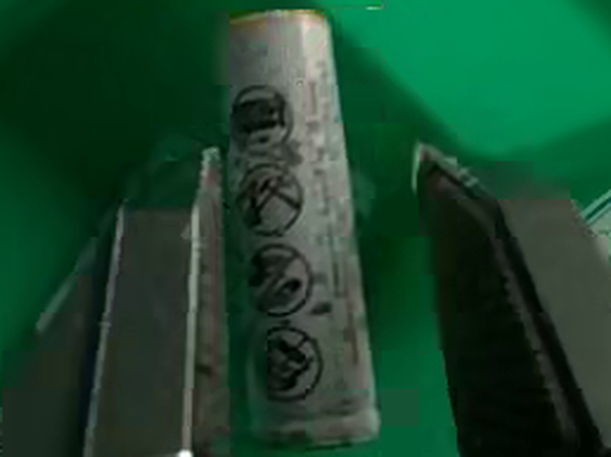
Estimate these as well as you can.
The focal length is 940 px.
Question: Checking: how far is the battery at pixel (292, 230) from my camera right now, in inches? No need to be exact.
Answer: Roughly 5 in from the viewpoint.

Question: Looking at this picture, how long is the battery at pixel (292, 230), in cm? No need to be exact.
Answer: Around 6 cm, longest side.

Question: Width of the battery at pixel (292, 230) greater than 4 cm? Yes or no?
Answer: No

